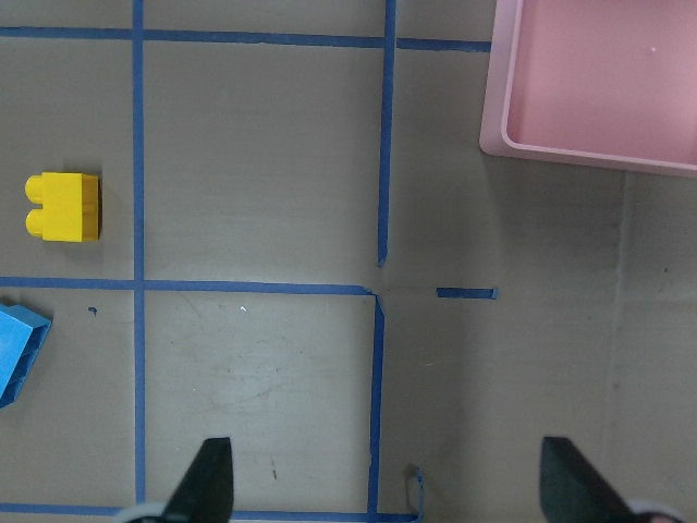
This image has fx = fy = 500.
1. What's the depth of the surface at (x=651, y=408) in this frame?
520 mm.
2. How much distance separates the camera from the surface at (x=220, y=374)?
513 mm.
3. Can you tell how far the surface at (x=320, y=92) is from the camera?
490 mm.
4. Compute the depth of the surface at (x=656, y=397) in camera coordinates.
519 mm.
